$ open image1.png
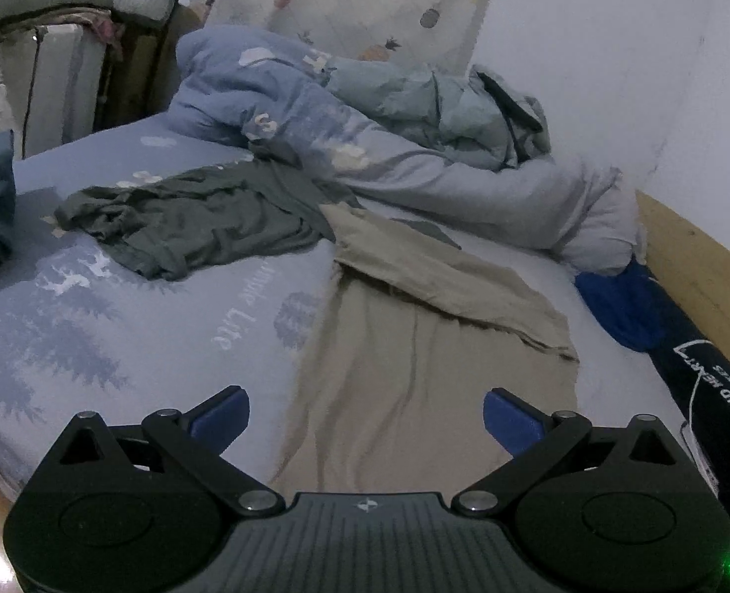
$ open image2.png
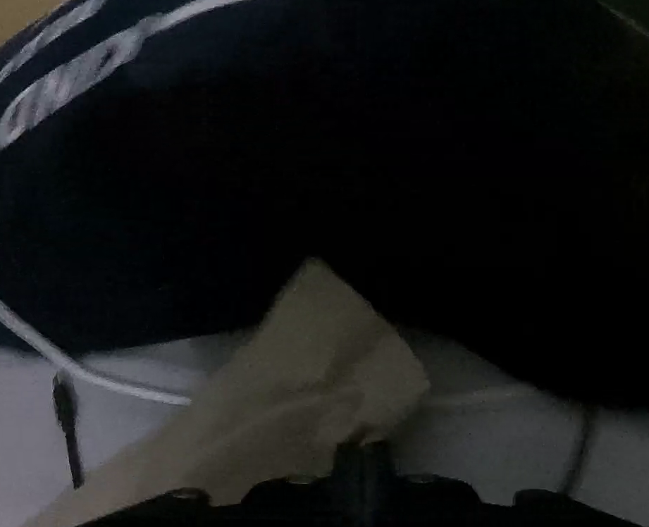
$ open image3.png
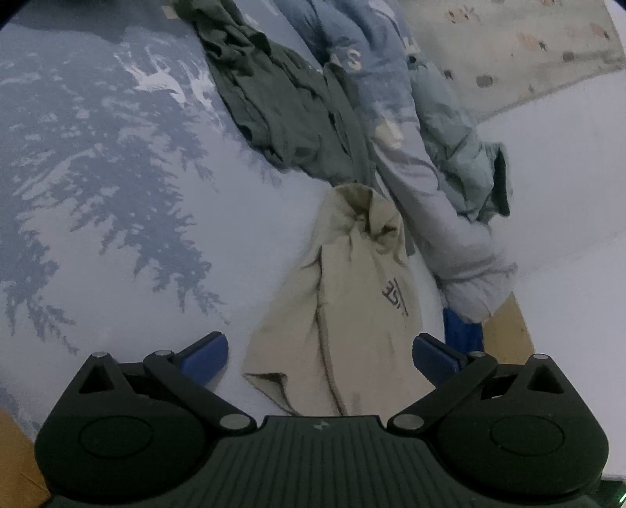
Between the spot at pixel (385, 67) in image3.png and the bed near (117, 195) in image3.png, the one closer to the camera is the bed near (117, 195) in image3.png.
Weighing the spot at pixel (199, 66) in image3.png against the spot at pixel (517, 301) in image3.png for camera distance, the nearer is the spot at pixel (199, 66) in image3.png.
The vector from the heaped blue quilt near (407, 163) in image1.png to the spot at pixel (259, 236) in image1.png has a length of 43.8 cm.
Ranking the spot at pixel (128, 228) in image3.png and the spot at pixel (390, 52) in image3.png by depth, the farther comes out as the spot at pixel (390, 52) in image3.png.
